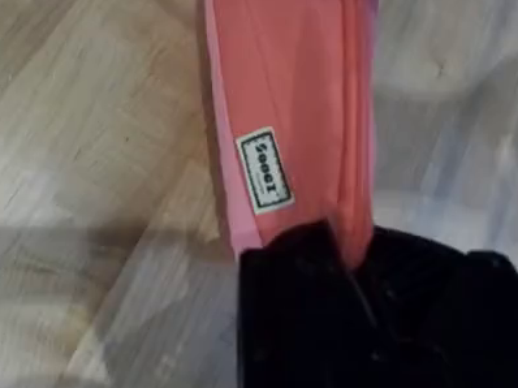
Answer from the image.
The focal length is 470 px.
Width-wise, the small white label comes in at 1.7 centimetres.
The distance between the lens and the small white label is 21.6 centimetres.
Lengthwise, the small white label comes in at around 3.6 centimetres.
